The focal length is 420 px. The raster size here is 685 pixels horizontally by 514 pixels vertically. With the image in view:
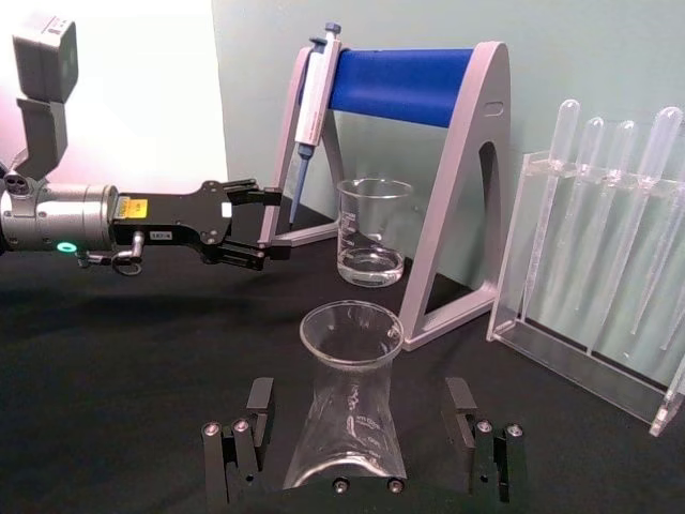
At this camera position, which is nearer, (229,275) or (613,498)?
(613,498)

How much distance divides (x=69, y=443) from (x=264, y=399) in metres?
0.235

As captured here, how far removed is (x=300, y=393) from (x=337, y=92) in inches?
13.28

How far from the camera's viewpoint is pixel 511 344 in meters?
0.414

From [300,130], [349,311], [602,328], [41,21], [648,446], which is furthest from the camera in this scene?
[300,130]

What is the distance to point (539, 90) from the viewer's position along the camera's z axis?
40.4 cm

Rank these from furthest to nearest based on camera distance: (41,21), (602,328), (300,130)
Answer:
(300,130)
(602,328)
(41,21)

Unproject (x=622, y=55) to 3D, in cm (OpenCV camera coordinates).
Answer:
(23.2, -16.6, 34.3)

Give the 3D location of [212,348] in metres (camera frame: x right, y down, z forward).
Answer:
(-0.121, 0.087, 0.400)

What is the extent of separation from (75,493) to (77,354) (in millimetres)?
156

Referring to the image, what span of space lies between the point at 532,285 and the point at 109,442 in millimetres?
385

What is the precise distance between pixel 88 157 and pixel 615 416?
1058 millimetres

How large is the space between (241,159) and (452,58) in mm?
742

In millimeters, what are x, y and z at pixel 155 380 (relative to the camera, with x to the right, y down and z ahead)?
(-156, 105, 356)

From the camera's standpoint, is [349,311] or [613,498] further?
[613,498]

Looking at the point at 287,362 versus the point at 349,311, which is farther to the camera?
the point at 287,362

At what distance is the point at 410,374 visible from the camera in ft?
1.230

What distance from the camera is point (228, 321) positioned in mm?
441

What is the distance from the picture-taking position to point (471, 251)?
0.517m

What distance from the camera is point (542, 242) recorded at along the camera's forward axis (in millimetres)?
386

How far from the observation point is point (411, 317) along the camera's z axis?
15.83 inches

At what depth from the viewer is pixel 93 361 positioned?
1.239ft

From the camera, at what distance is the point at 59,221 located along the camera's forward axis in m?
0.327
